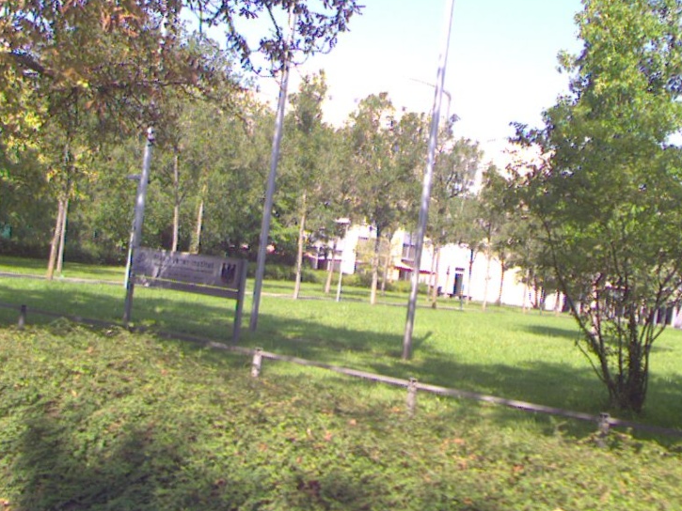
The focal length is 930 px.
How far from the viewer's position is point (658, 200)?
11193 millimetres

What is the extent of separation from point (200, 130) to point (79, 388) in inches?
1274

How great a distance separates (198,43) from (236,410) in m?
7.72

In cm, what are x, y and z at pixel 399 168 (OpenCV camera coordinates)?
(255, -364, 4046)

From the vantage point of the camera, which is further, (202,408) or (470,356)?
(470,356)

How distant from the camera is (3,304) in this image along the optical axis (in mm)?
16660

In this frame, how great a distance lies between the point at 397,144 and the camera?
42801 mm

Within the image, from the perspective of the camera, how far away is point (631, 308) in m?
12.1

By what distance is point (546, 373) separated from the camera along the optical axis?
16942 mm

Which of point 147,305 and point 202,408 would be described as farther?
point 147,305

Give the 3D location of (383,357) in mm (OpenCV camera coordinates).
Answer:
(769, 1782, 16759)

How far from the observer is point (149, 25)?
8.71 meters

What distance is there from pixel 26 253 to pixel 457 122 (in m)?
21.6

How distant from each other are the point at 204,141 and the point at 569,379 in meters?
17.9

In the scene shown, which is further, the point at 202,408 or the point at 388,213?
the point at 388,213

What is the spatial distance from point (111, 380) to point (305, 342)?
12.1m

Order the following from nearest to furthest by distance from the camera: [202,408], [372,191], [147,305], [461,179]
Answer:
[202,408] → [147,305] → [372,191] → [461,179]

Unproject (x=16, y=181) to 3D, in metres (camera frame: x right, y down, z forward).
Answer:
(-13.82, -2.99, 39.58)

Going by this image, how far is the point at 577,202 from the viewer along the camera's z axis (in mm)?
12124

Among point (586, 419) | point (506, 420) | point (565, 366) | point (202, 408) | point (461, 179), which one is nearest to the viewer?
point (202, 408)

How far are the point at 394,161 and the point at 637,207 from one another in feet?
98.6

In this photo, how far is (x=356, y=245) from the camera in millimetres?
73191

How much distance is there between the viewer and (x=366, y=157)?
3969 centimetres
